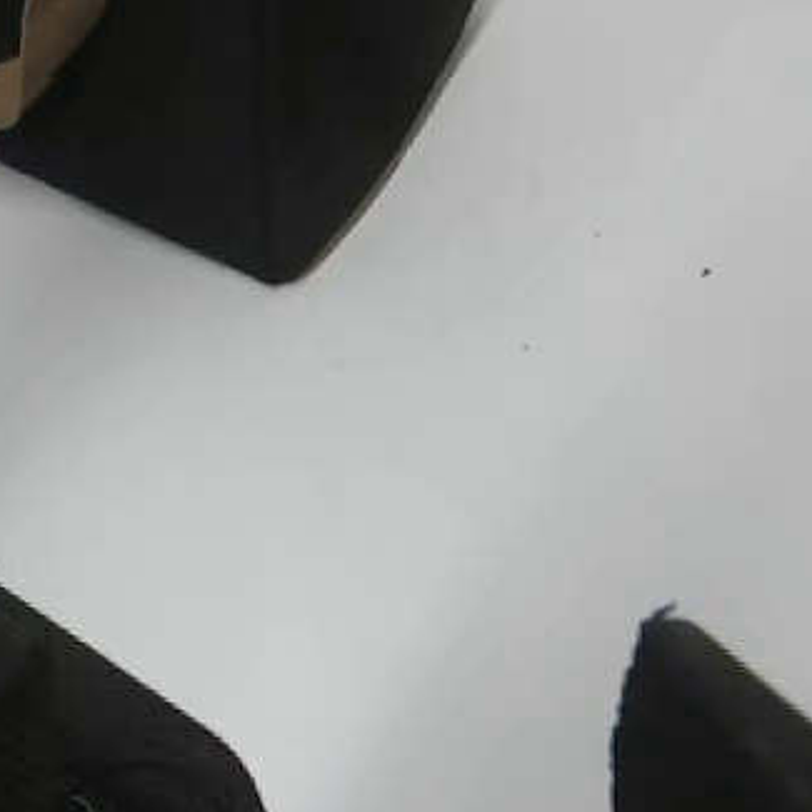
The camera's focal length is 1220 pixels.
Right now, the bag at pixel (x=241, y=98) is 11.7 inches from the gripper tips.
